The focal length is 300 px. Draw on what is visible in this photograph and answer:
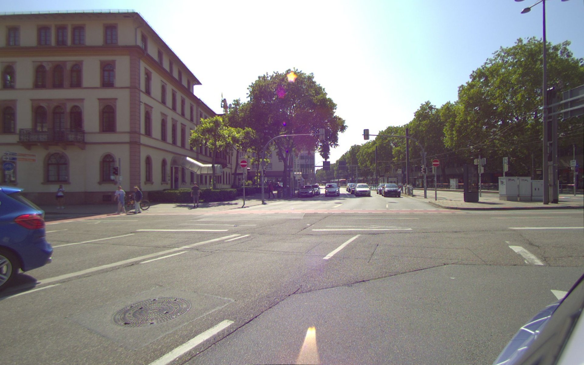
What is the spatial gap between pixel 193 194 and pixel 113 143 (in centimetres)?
965

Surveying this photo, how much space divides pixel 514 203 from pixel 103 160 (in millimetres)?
30905

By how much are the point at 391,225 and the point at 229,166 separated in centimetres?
5540

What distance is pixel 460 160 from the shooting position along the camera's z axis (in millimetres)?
69362

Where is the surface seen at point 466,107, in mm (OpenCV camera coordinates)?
(27690, -10698, 46853)

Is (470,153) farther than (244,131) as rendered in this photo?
Yes

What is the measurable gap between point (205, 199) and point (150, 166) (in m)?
6.65

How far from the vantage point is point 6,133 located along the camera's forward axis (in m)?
26.1

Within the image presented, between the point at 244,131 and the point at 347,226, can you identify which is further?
the point at 244,131

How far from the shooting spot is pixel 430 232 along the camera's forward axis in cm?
858

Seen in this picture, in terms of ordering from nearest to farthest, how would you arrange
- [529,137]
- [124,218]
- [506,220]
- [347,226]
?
[347,226], [506,220], [124,218], [529,137]

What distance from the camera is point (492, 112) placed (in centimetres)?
4523

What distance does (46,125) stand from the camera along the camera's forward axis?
26004 mm

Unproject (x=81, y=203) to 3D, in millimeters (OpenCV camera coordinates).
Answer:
(-17598, 2049, 25731)

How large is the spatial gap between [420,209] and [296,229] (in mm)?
9900

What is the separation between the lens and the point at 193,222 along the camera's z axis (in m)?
12.5

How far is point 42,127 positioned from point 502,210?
3868cm

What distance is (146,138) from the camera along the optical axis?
27936 mm

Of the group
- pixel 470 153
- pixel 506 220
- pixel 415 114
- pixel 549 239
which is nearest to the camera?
pixel 549 239

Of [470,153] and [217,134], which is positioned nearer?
[217,134]

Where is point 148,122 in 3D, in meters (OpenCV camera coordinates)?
(-13.30, -5.21, 28.80)

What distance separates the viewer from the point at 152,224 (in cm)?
1211

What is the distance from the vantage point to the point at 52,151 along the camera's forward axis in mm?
25899
